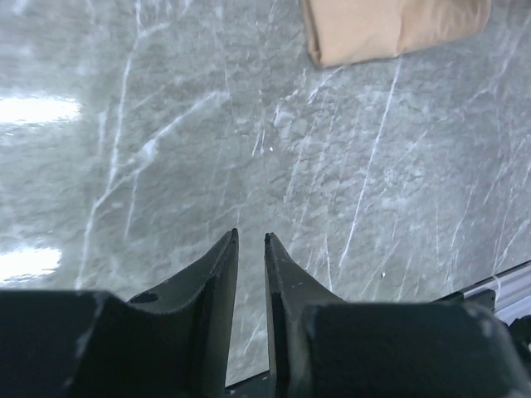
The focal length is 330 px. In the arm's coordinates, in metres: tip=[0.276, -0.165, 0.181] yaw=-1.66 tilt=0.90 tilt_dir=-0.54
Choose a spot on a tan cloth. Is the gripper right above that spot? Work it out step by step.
Tan cloth: at (347, 31)
Going straight down, the gripper lands at: (169, 202)
Error right in the picture: about 0.192 m
Error up in the picture: about 0.186 m
Picture right, in the arm's axes = (cos(yaw), sin(yaw)) = (cos(-1.66), sin(-1.66)) = (-0.089, -0.996)
Picture up, in the arm's axes = (-sin(yaw), cos(yaw)) = (0.996, -0.089)
Move = error right * picture right + error up * picture up = 0.192 * (-0.089, -0.996) + 0.186 * (0.996, -0.089) = (0.168, -0.208) m
Target = tip + move = (0.276, -0.165) + (0.168, -0.208) = (0.444, -0.373) m
Length of the move = sqrt(0.168^2 + (-0.208)^2) = 0.267 m
Lined up (within 0.02 m)? 0.267 >= 0.02, so no
